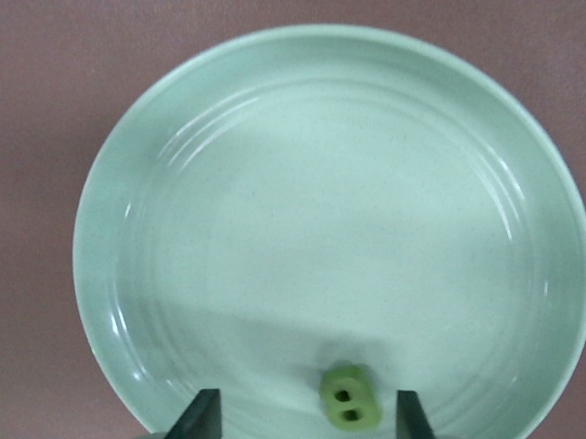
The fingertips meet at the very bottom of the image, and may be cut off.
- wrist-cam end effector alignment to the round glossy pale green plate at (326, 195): Right by 0.3 inches, up by 3.5 inches.
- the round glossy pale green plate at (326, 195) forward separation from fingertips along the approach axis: 0.4 inches.
